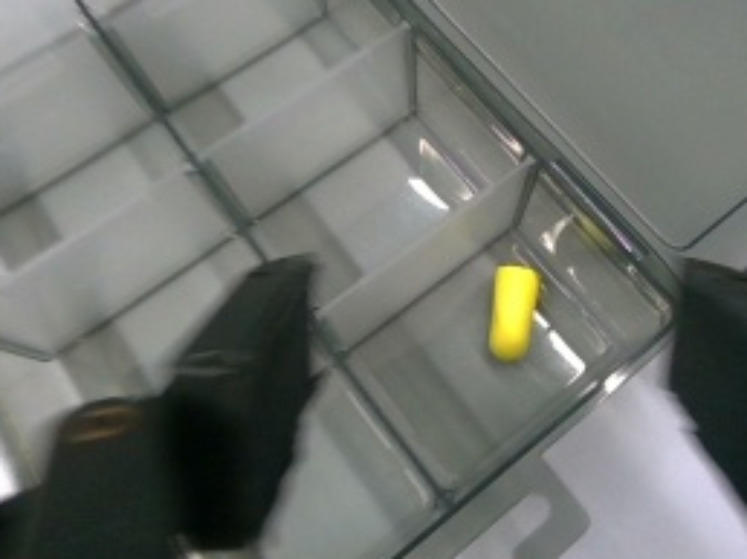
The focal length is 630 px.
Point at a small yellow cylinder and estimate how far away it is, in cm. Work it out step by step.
Position in the image: (513, 299)
Edge pixels: (509, 361), (517, 269)
Size in pixels = √((517 − 509)² + (361 − 269)²) = 92 px
Real size ≈ 2.4 cm
Distance from the camera = focal length × real size ÷ size in pixels = 630 × 2.4 ÷ 92 = 16.4 cm
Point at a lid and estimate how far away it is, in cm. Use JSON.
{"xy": [690, 65], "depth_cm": 19.4}
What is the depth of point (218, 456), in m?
0.064
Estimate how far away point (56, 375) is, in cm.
16.9
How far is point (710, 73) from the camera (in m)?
0.192
